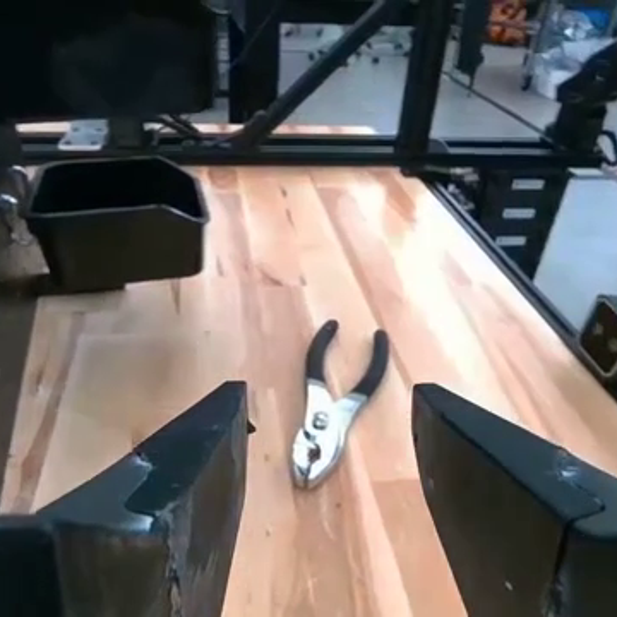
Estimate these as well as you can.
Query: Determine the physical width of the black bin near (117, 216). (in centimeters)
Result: About 10.4 cm
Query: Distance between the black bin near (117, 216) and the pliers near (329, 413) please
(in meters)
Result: About 0.171 m
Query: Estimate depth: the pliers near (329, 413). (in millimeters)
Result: About 331 mm
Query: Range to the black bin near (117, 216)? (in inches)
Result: About 12.8 in
